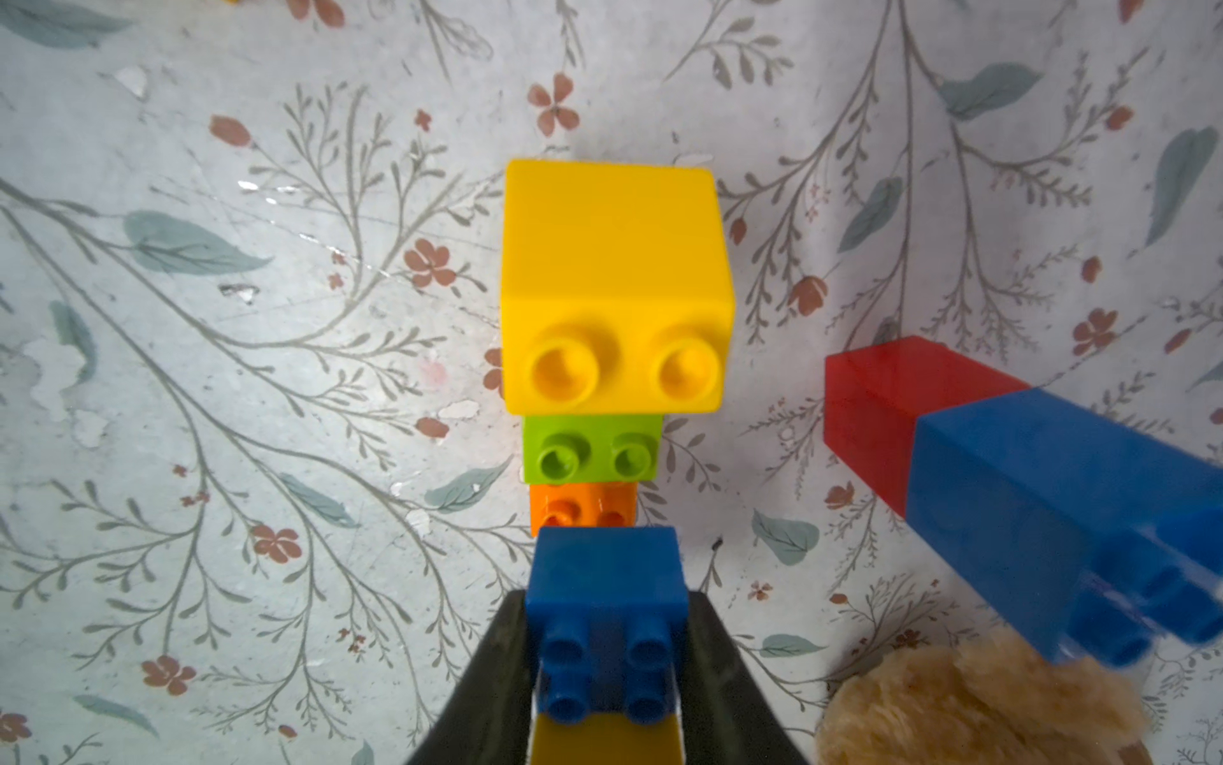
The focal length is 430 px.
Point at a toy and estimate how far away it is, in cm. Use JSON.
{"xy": [575, 503], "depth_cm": 10.6}
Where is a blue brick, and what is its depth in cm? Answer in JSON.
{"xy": [1064, 511], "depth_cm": 7.5}
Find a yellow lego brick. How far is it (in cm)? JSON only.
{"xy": [605, 739], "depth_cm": 8.2}
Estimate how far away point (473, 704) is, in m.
0.065
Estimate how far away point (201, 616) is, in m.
0.149
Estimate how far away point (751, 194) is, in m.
0.119
